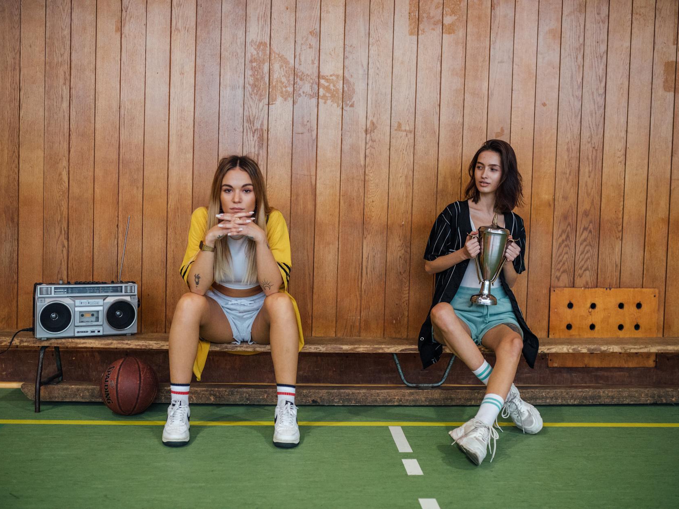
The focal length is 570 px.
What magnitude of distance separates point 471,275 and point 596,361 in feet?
3.76

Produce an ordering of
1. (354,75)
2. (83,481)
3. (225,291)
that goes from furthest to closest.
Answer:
(354,75)
(225,291)
(83,481)

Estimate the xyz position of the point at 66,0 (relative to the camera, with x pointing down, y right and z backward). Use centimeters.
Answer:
(-136, -147, -306)

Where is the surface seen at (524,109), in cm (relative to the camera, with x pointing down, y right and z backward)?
(-81, 104, -322)

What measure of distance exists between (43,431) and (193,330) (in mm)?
785

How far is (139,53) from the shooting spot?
10.2 ft

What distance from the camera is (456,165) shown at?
10.6ft

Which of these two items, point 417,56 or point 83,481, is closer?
point 83,481

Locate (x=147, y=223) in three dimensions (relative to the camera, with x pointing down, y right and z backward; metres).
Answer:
(-0.17, -1.06, -3.15)

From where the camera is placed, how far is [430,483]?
2.01 meters

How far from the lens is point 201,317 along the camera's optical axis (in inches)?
96.7

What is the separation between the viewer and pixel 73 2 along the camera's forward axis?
3.06m

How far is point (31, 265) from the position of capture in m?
3.13

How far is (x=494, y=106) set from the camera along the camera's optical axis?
10.5 ft

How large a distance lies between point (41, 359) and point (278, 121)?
5.58 feet

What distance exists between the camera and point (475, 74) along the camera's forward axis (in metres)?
3.19

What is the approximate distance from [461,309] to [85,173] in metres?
2.14

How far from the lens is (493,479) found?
2070 millimetres

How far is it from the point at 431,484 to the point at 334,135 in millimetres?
1902

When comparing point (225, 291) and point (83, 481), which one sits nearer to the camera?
point (83, 481)

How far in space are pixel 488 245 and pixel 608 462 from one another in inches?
38.5

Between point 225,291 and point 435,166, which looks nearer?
point 225,291

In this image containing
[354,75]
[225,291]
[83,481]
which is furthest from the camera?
[354,75]
